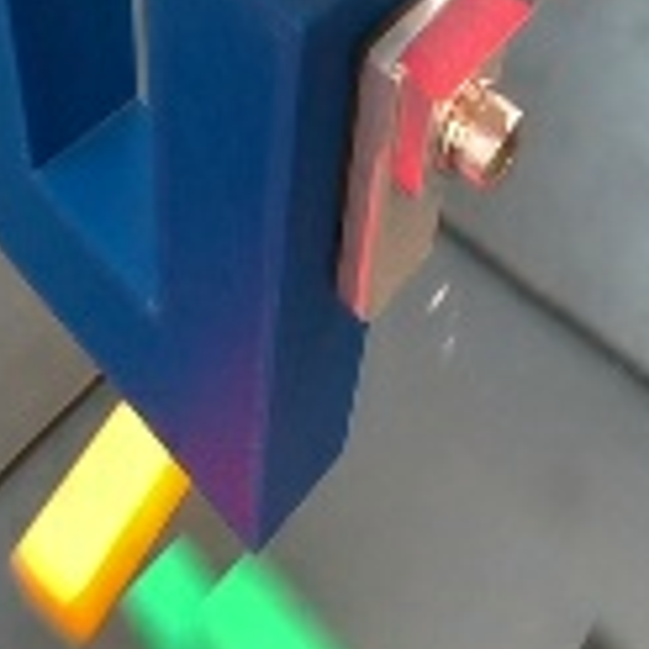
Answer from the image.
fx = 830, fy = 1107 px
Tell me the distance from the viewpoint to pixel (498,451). 47.5 cm
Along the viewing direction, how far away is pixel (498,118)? 12.4 cm
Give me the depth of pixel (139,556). 42.2 cm
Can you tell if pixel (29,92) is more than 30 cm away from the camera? no
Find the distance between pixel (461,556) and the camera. 44.0 cm
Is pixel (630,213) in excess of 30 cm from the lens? yes
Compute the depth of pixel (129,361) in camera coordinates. 19.3 cm
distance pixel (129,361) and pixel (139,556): 25.0 cm
